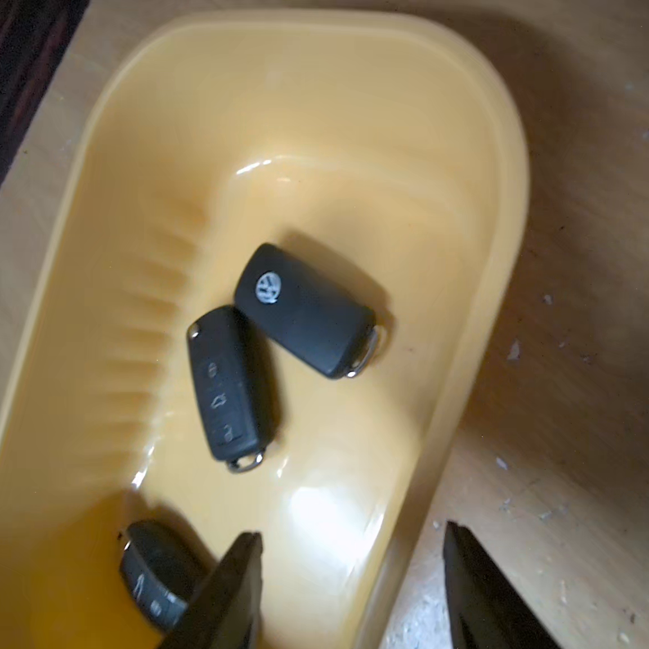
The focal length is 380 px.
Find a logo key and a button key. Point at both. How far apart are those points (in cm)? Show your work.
Logo key: at (304, 311), depth ≈ 15.4 cm
Button key: at (232, 383), depth ≈ 16.5 cm
Gap in the image plane ≈ 4.3 cm
Depth gap = 16.5 − 15.4 = 1.1 cm
Distance = √(gap in the image plane² + depth gap²) = √(4.3² + 1.1²) = 4.4 cm
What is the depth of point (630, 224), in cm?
12.7
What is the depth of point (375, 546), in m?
0.15
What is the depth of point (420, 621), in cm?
14.2
